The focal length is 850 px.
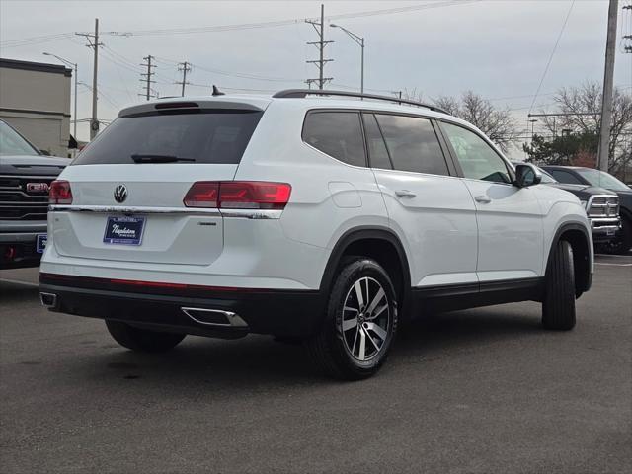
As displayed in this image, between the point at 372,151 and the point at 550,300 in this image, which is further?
the point at 550,300

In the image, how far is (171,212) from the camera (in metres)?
4.95

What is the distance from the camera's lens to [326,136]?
551 cm

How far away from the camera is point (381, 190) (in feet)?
18.4

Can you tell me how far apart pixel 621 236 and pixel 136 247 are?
14.1m

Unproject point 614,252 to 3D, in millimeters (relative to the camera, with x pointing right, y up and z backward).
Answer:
(6167, -316, -17578)

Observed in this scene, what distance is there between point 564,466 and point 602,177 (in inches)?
573

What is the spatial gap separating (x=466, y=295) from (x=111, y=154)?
2.76m

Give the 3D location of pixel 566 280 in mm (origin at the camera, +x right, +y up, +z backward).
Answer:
(2181, -383, -7418)

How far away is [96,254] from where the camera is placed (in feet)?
17.3

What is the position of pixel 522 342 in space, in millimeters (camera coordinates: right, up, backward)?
(1714, -871, -7055)

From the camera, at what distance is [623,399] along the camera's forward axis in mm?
5199

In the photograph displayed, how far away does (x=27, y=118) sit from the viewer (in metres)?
47.7

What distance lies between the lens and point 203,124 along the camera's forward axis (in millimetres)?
5266

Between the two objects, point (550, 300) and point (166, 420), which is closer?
point (166, 420)

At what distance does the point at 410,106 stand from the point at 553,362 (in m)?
2.18

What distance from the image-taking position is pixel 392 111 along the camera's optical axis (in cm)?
619

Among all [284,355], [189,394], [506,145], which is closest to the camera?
[189,394]

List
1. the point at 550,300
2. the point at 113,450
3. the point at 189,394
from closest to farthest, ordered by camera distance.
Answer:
1. the point at 113,450
2. the point at 189,394
3. the point at 550,300

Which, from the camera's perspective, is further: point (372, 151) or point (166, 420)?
point (372, 151)

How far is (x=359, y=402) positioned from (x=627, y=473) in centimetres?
159

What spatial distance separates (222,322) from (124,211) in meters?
0.96

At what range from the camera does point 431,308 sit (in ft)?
19.9
